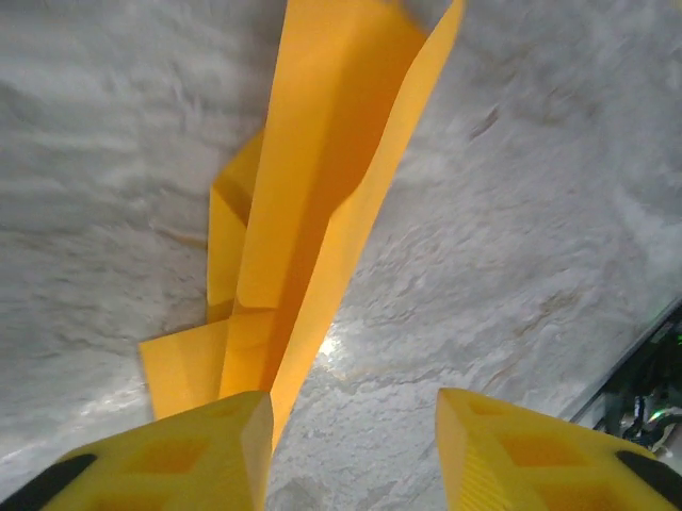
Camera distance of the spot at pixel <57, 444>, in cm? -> 10.5 cm
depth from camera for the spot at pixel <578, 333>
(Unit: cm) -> 27.7 cm
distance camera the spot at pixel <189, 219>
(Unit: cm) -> 11.6 cm
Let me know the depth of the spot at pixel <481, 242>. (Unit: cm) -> 19.8 cm
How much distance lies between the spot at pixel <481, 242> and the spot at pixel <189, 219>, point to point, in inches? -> 5.3 in
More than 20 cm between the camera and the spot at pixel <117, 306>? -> no
